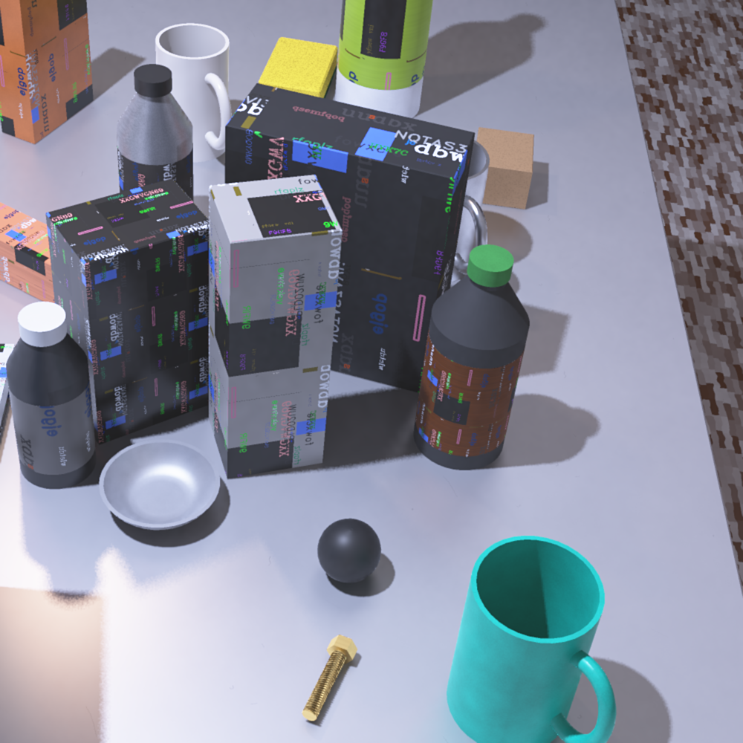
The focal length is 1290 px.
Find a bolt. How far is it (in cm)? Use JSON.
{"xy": [338, 657], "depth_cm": 81.0}
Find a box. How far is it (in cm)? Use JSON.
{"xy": [507, 166], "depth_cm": 118.6}
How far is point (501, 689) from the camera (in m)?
0.743
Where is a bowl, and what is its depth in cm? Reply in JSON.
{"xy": [159, 484], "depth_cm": 91.4}
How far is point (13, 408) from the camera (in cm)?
87.1
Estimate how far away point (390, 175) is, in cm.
89.0
